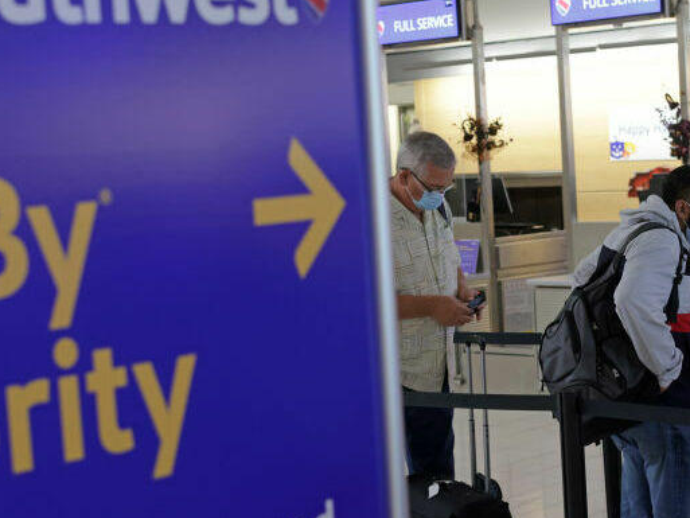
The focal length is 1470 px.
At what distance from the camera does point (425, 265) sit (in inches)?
200

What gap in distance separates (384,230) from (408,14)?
41.2 ft

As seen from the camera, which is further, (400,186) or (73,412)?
(400,186)

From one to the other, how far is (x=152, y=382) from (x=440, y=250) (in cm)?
394

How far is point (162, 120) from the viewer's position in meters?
1.21

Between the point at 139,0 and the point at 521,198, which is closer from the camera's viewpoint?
the point at 139,0

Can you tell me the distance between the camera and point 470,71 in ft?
46.2

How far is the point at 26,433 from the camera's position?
1148 mm

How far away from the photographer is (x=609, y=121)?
14.2 metres

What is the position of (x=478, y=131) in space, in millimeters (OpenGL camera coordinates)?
(1188, 1140, -13167)

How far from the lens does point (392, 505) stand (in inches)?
53.9

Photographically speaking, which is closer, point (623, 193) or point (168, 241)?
point (168, 241)

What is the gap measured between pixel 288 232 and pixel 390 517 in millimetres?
290

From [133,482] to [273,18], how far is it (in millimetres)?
411

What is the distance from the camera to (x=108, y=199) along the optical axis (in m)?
1.18

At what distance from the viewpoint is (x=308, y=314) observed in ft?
4.31

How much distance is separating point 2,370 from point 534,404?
3.19 meters

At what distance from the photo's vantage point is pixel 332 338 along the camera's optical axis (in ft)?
4.36

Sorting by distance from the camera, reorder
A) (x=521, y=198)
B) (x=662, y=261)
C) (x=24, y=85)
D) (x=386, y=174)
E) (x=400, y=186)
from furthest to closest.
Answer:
1. (x=521, y=198)
2. (x=400, y=186)
3. (x=662, y=261)
4. (x=386, y=174)
5. (x=24, y=85)

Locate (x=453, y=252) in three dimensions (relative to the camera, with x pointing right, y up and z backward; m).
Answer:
(0.39, 0.02, -5.25)

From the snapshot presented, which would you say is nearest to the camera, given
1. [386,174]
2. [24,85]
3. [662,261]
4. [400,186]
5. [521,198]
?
[24,85]

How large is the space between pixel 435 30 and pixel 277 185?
1248cm

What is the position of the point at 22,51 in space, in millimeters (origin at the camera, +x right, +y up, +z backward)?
(-244, 156, -1145)
